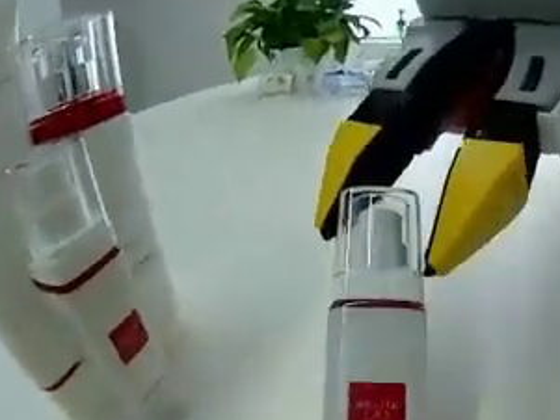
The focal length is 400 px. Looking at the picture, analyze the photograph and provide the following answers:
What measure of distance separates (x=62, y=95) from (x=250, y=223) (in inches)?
7.67

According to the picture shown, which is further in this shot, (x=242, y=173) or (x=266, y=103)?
(x=266, y=103)

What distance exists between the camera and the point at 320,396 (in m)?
0.150

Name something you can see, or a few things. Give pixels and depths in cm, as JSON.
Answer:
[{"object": "small red-labelled bottle", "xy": [125, 346], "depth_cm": 12.3}, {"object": "red-banded bottle", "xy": [86, 118], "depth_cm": 14.2}, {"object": "potted plant", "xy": [296, 25], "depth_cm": 96.7}, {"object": "white table", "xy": [250, 257], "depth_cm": 26.5}, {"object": "white pump bottle", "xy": [374, 387], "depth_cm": 9.4}]

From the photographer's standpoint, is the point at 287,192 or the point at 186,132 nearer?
the point at 287,192

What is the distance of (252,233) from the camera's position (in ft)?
0.972

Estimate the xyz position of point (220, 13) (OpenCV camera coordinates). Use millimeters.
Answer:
(-449, -1339, 2405)

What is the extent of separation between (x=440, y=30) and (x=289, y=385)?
0.185 meters

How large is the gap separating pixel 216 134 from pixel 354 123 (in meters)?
0.508

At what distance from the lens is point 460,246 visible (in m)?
0.110

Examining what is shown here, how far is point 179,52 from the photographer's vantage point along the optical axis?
2623 mm

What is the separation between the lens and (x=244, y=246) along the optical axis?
280 mm

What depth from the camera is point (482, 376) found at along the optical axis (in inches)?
5.70

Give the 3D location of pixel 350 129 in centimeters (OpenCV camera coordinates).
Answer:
(2.7, -3.4, 15.8)

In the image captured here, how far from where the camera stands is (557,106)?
113 mm

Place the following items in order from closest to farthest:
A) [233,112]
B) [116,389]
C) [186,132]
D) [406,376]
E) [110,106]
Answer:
[406,376], [116,389], [110,106], [186,132], [233,112]

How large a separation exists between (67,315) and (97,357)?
0.062ft

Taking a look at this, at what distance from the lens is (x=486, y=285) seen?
203 millimetres
